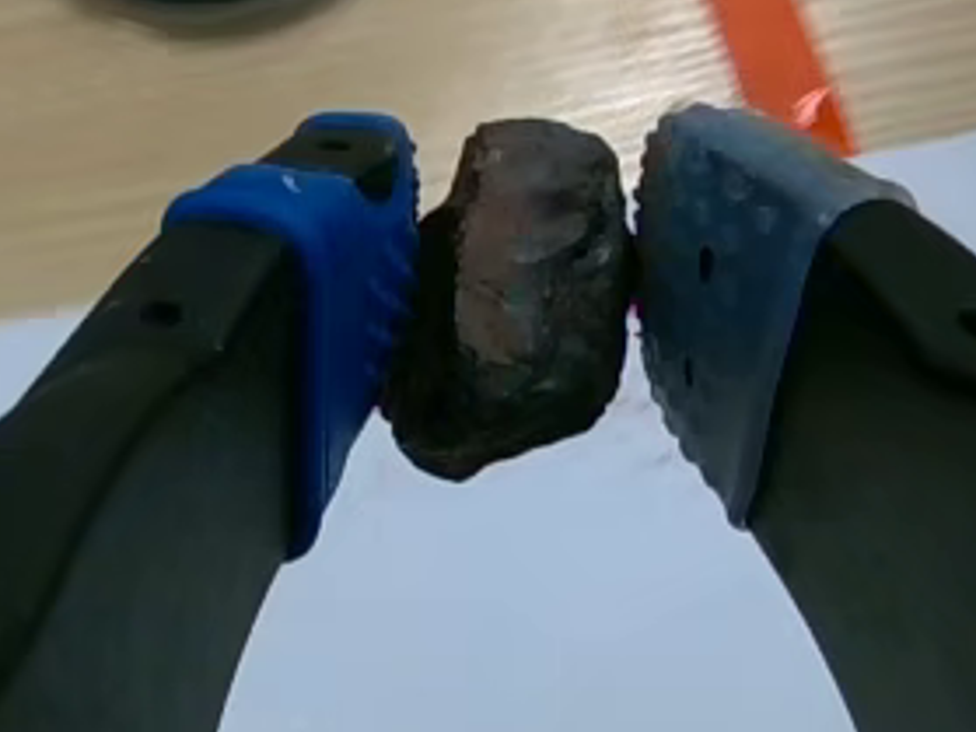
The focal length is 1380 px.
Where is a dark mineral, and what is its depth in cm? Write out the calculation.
Position in the image: (505, 288)
Opposite edges: (483, 466), (560, 124)
Span in the image = √((560 − 483)² + (466 − 124)²) = 351 px
Physical span ≈ 3.6 cm
Distance = focal length × physical span / span in the image = 1380 × 3.6 / 351 = 14.2 cm
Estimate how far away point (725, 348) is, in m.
0.13
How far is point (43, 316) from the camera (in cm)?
25.6
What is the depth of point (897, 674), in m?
0.10
